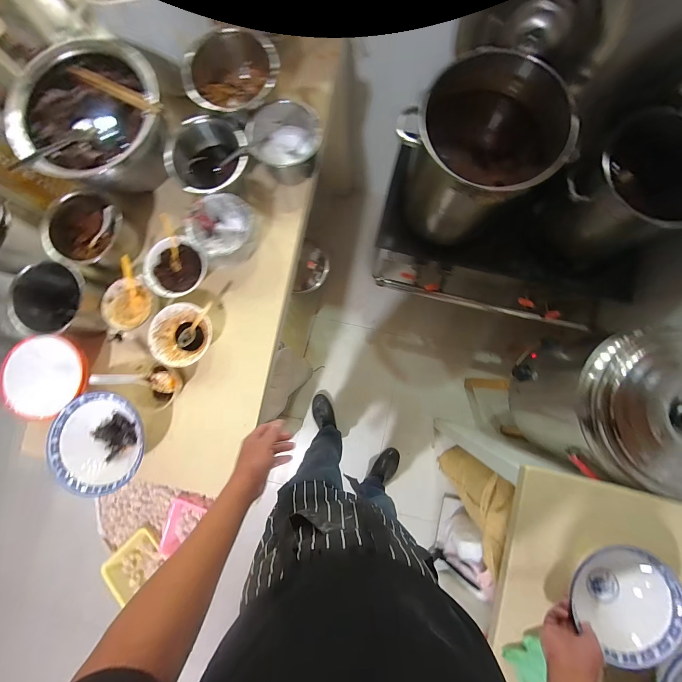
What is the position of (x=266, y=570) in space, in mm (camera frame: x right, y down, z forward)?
(-115, 351, 457)

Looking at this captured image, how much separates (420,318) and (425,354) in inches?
6.76

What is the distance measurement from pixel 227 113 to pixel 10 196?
1.44 m

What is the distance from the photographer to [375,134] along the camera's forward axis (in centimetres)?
110.0

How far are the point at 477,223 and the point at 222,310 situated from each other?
0.84 meters

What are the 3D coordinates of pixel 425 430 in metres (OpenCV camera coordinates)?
(0.388, 0.413, 1.380)

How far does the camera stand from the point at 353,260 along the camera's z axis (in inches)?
56.81

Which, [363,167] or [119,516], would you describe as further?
[363,167]

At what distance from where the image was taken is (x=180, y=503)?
2.940 ft

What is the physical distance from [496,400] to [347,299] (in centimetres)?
80.2

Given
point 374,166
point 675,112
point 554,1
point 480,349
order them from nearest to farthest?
point 554,1, point 675,112, point 374,166, point 480,349

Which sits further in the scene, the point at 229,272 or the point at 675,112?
the point at 675,112

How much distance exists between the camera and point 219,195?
64.2 cm

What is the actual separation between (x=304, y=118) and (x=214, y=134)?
7.81 inches

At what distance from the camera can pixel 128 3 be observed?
0.57 meters

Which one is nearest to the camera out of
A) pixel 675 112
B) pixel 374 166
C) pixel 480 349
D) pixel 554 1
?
pixel 554 1

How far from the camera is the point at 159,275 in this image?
2.174 ft

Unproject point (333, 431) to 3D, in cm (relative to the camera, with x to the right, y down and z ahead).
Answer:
(-3.4, 39.0, 128.4)

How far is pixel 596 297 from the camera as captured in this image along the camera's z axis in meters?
1.03

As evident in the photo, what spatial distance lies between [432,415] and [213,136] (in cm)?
128.6

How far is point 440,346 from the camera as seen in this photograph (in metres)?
1.38

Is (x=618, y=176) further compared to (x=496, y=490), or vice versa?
(x=496, y=490)

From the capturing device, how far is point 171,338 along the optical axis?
2.169 ft
